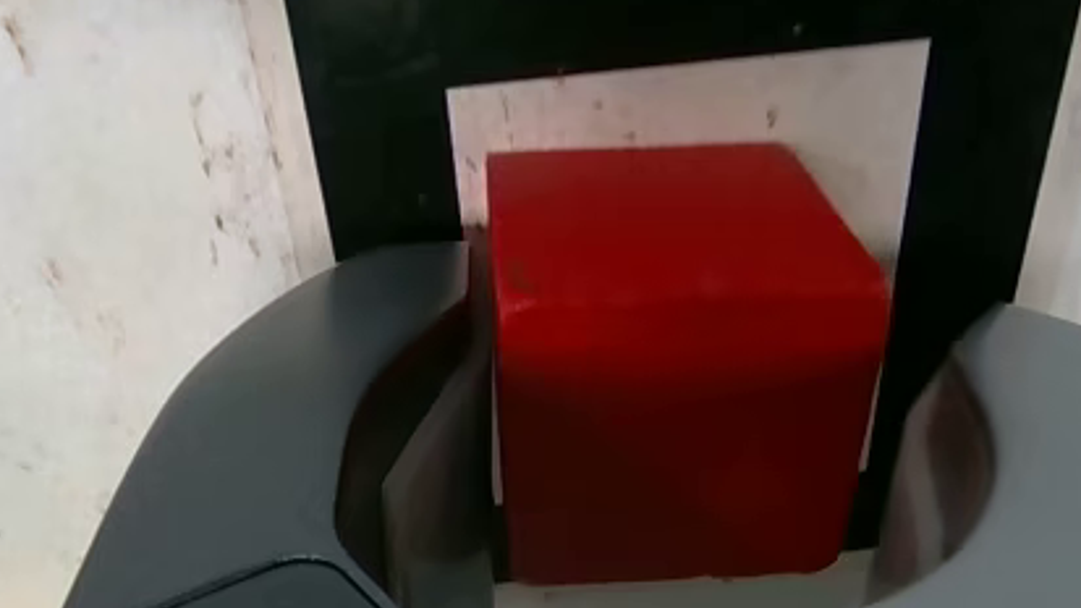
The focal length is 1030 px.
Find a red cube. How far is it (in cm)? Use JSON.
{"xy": [689, 305], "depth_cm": 10.2}
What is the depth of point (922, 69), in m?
0.128
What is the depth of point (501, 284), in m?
0.107
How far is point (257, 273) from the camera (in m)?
0.144
